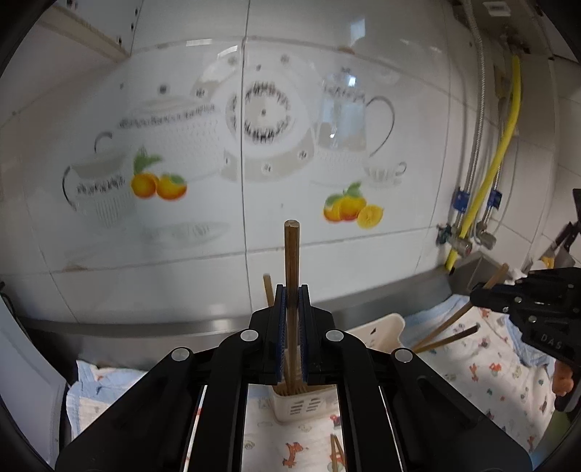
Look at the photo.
Could you estimate how far the point at (396,355) is from the camera (millimeters)? Use a full sentence.
Seen from the camera, the point at (396,355) lies at a depth of 65 mm.
distance from the point at (232,354) to the point at (302,331) (millimeters)? Use a full sentence.
A straight line from the point at (232,354) to the point at (302,331) would be 30 mm long.
Is the point at (163,149) located more distant from the camera compared to the point at (227,349)? Yes or no?
yes
camera to the point at (302,331) distance pls
Answer in millimeters. Use a full sentence.
The image puts the point at (302,331) at a depth of 86 mm.
Is it the point at (282,264) or the point at (232,354) that's closer to the camera? Use a full sentence.
Out of the point at (282,264) and the point at (232,354), closest to the camera is the point at (232,354).
How far is the point at (247,51) from where the picture was taken (millimeters)? Use a full sentence.
The estimated depth of the point at (247,51) from the camera is 168 mm.
How far off is the point at (247,51) from the point at (163,149) (millimeters)? Use a full sentence.
In the real scene, the point at (163,149) and the point at (247,51) are separated by 133 mm, point to point.
